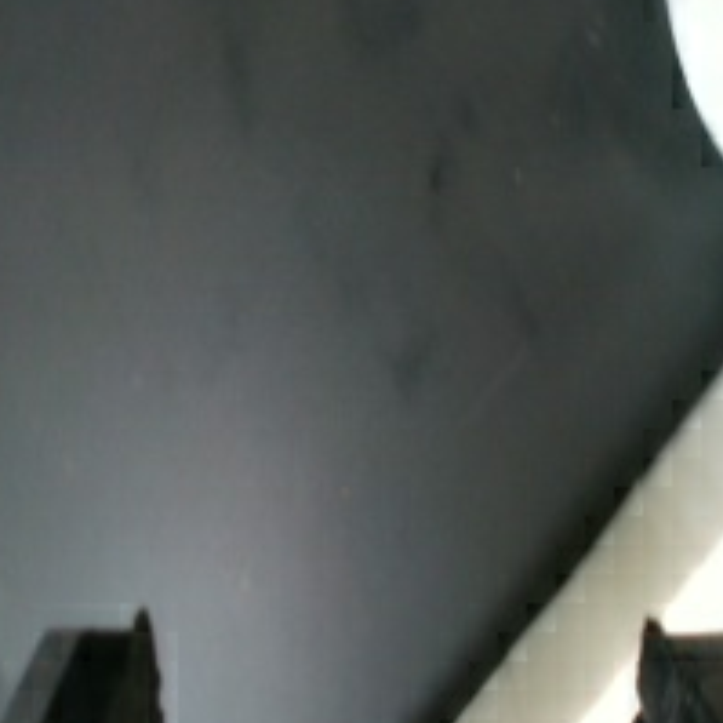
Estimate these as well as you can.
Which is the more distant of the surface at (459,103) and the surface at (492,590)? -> The farther one is the surface at (492,590).
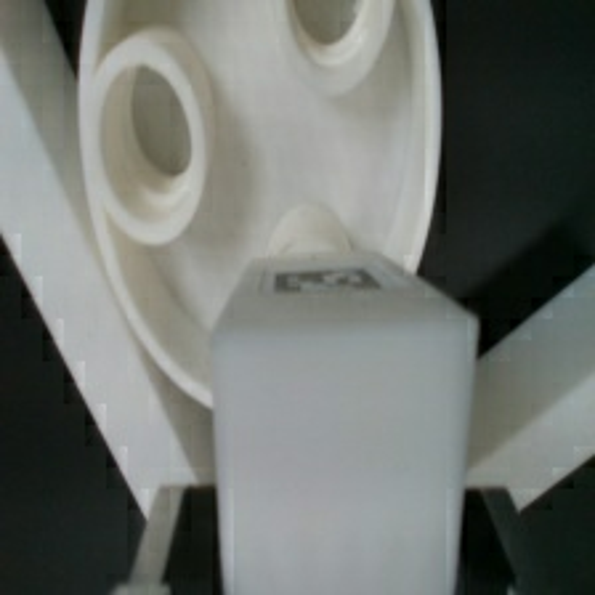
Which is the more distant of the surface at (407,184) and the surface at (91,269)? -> The farther one is the surface at (407,184).
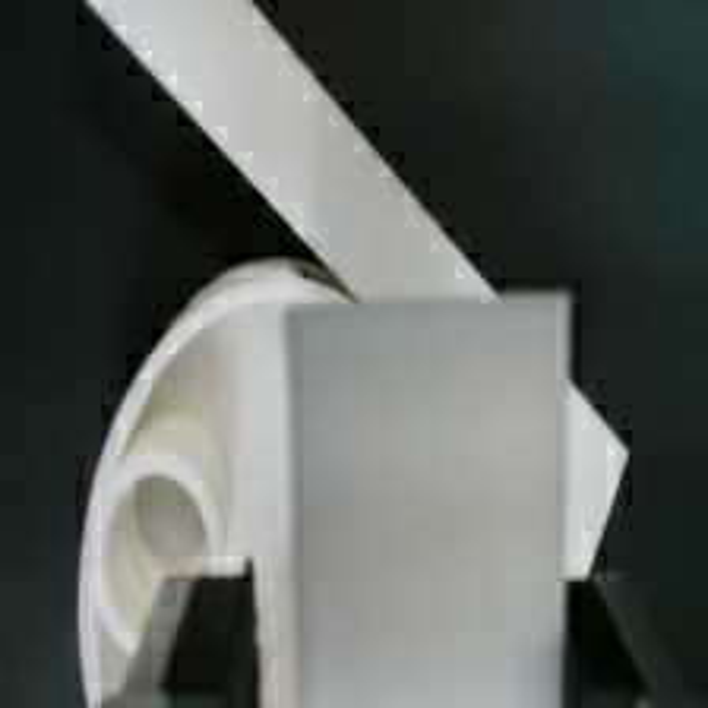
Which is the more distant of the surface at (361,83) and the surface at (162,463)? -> The farther one is the surface at (361,83).
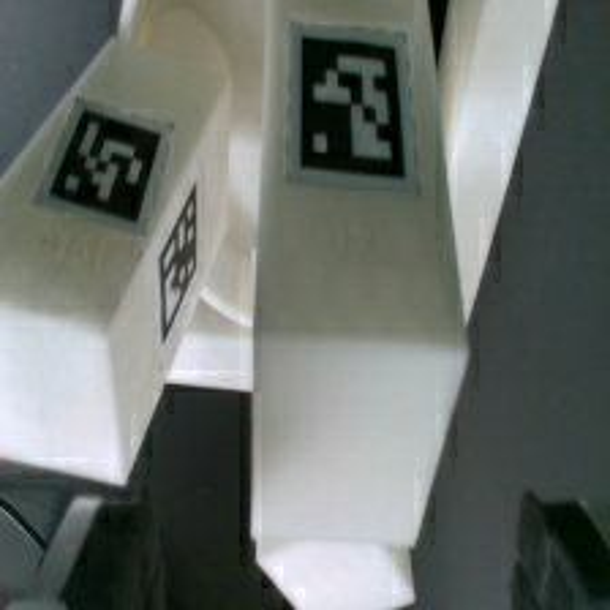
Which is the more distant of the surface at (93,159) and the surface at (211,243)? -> The farther one is the surface at (211,243).
